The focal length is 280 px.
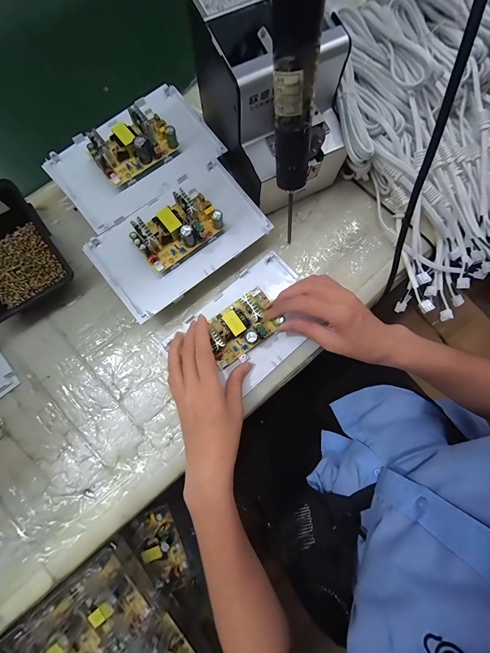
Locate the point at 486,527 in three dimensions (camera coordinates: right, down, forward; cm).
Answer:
(17.0, 14.2, 19.4)

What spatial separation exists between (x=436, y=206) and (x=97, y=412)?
0.499 m

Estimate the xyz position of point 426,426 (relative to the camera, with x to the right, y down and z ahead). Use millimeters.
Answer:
(274, 151, 417)

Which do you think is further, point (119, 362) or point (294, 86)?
point (119, 362)

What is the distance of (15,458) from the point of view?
0.330 metres

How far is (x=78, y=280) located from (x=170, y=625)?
1.503ft

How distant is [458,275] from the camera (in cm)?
38.4

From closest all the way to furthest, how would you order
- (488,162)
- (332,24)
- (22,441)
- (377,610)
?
(377,610) < (332,24) < (22,441) < (488,162)

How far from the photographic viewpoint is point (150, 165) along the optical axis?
13.53 inches

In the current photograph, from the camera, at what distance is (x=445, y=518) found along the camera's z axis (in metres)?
0.218

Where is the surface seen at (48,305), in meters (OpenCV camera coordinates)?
(-0.258, -0.028, 0.361)

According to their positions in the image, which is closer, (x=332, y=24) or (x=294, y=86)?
(x=294, y=86)

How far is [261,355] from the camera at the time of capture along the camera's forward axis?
351 mm

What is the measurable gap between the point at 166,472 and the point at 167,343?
15.2 cm

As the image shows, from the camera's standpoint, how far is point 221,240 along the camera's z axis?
1.112 ft

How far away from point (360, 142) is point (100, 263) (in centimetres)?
33.2

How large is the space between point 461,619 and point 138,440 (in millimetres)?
315

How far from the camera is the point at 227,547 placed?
27.1cm

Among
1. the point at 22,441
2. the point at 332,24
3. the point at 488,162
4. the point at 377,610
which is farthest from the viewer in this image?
the point at 488,162

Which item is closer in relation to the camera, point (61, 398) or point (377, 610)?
point (377, 610)

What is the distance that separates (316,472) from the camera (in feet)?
1.497

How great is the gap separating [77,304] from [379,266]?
0.408 m

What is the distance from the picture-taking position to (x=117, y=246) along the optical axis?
33.0cm
